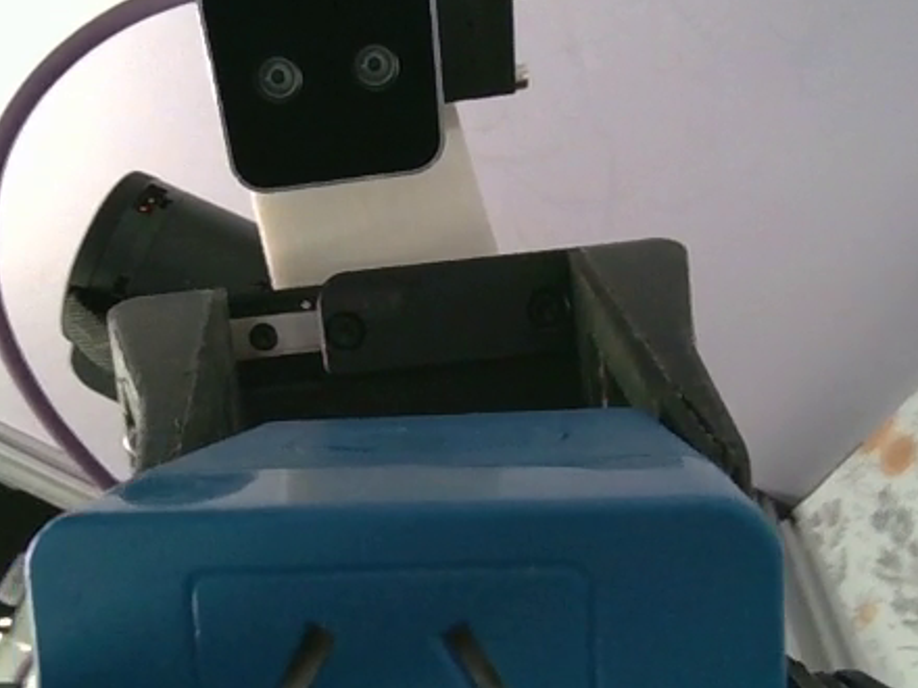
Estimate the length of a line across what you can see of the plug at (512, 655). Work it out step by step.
Real size ≈ 5.6 cm
Endpoints: (41, 662), (782, 652)
Apparent size = sqrt((782 - 41)^2 + (662 - 652)^2) = 741 px
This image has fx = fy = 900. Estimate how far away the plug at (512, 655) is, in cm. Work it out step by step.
Depth = focal length * real size / apparent size = 900 * 5.6 / 741 = 6.8 cm
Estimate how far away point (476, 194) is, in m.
0.183
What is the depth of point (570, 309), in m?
0.175
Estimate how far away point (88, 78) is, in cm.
59.2
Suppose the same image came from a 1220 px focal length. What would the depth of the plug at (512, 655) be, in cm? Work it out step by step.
Depth = focal length * real size / apparent size = 1220 * 5.6 / 741 = 9.2 cm
